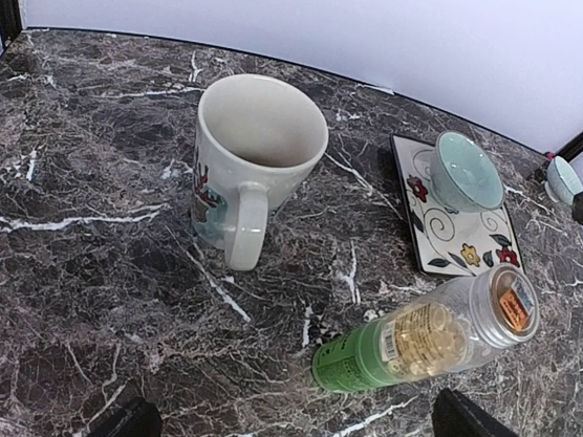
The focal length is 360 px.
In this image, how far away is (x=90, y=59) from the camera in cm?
39.4

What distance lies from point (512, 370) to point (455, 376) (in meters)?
0.11

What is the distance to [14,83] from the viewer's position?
337 millimetres

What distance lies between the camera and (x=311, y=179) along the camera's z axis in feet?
1.34

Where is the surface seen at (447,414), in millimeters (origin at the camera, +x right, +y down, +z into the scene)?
(43, 54, 83)

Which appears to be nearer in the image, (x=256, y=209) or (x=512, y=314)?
(x=512, y=314)

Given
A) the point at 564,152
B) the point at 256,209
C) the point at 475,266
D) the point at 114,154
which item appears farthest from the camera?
the point at 564,152

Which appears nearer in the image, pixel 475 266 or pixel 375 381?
pixel 375 381

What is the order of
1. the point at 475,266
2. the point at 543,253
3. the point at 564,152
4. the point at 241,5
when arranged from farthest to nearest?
the point at 564,152, the point at 543,253, the point at 241,5, the point at 475,266

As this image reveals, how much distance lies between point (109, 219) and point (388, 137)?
1.255 feet

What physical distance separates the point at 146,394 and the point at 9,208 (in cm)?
21.7

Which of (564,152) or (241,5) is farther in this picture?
(564,152)

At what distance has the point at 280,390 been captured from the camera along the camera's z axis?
0.28m

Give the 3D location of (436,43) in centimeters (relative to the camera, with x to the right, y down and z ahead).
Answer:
(23.9, -29.0, 51.3)

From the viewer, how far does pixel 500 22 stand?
0.46 metres

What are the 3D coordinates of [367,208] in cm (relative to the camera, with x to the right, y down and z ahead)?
(8.9, -1.2, 41.6)

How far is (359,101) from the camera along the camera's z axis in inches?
20.47

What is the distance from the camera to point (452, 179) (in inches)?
15.12

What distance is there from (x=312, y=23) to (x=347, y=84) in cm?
11.0

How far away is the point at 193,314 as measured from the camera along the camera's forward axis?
0.952 ft

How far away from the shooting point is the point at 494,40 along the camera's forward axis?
1.624 feet

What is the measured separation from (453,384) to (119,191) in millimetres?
402

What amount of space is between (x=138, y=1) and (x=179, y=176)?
30.2 cm
